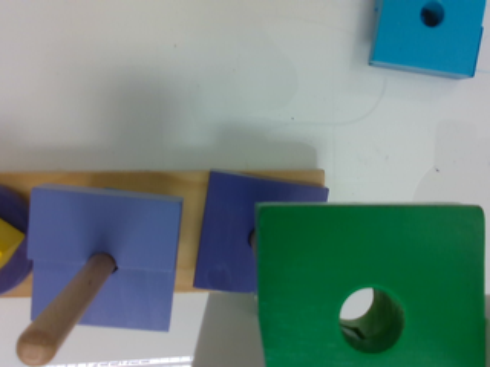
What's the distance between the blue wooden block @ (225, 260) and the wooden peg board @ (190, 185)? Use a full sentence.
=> In the real scene, the blue wooden block @ (225, 260) and the wooden peg board @ (190, 185) are separated by 5.5 cm, point to point.
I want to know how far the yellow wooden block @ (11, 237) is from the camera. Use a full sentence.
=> The z-distance from the camera to the yellow wooden block @ (11, 237) is 28.0 cm.
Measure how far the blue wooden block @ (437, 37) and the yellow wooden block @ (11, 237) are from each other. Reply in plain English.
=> Straight-line distance, the blue wooden block @ (437, 37) to the yellow wooden block @ (11, 237): 29.5 cm.
